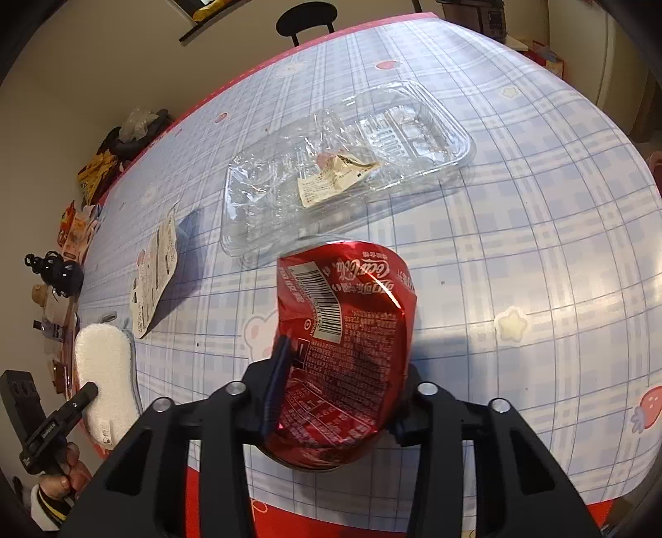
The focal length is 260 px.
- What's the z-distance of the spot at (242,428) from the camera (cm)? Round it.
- Close to 6 centimetres.
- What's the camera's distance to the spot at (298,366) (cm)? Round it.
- Maybe 10 centimetres.
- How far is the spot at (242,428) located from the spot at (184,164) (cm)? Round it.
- Around 39 centimetres, point to point.
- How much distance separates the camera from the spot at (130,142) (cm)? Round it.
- The spot at (130,142) sits about 81 centimetres away.
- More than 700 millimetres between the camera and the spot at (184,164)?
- No
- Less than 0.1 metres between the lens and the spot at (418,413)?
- Yes
